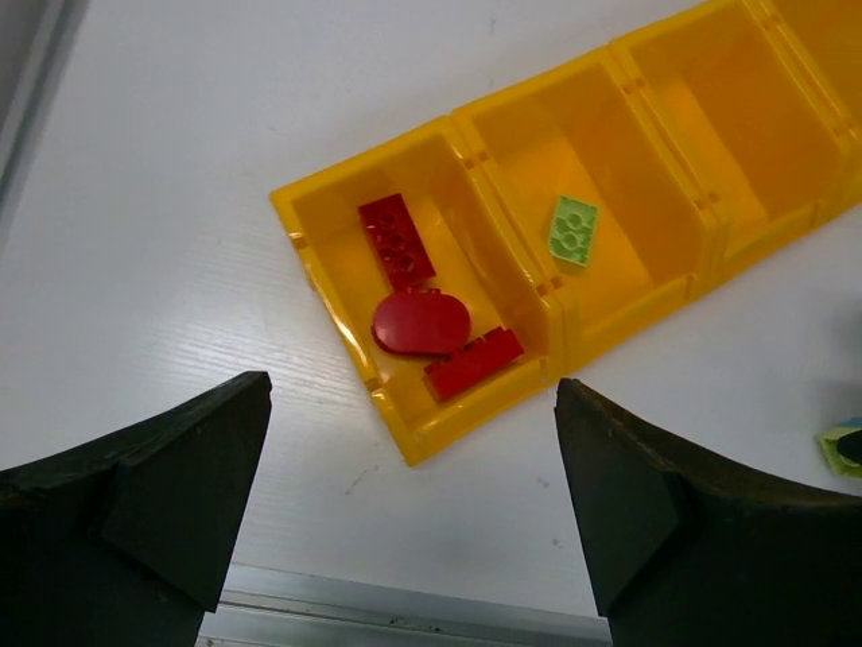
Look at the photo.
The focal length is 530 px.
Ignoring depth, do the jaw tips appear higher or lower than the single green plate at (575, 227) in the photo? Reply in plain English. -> In the photo, the jaw tips appear lower than the single green plate at (575, 227).
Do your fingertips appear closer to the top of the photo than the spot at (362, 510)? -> Yes.
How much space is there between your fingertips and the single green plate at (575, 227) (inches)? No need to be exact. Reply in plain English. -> The distance from the fingertips to the single green plate at (575, 227) is 11 inches.
